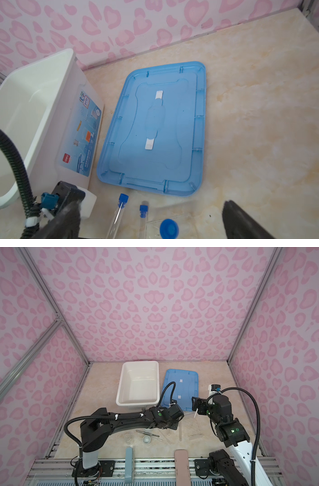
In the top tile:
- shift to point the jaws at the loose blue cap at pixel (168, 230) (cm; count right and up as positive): (2, -5)
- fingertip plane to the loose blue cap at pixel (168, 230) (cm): 2
